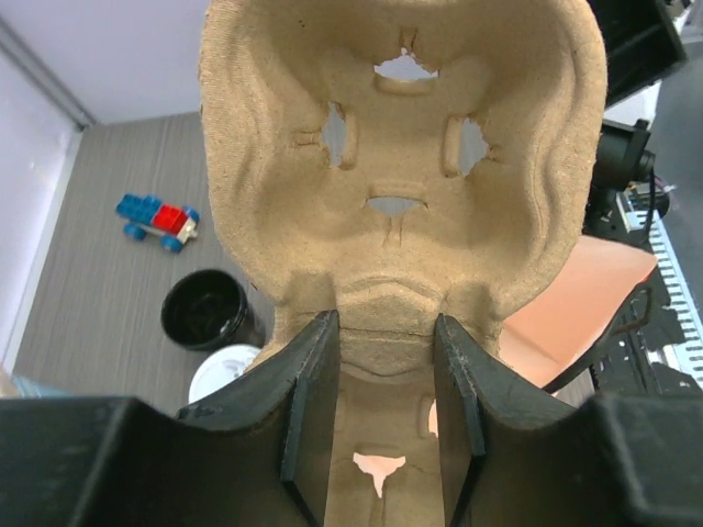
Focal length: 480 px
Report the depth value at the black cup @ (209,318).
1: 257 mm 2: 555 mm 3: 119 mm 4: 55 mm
2: 555 mm
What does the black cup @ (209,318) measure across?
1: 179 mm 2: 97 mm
2: 97 mm
